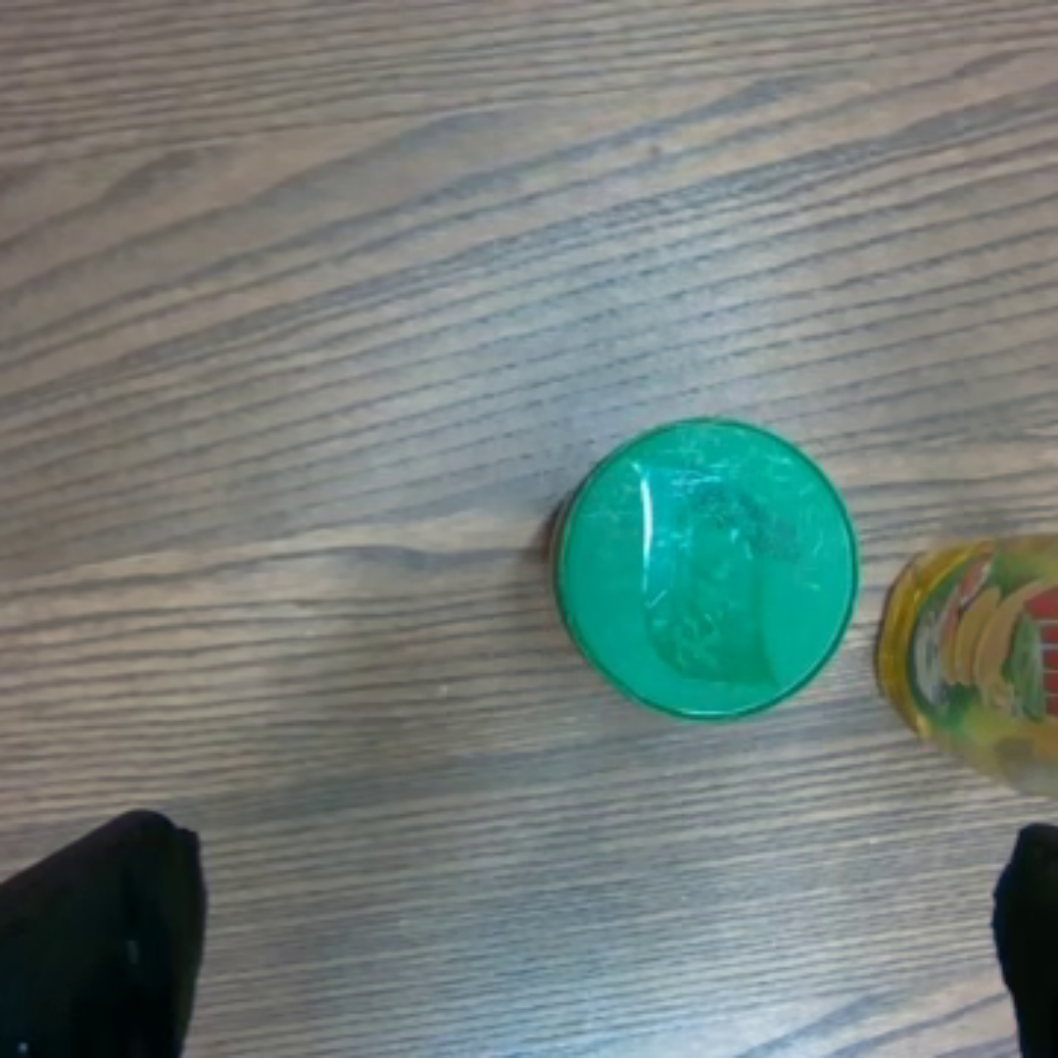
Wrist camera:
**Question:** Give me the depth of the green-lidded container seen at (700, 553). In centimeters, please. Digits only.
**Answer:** 20.5

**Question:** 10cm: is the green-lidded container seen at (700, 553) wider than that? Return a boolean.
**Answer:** false

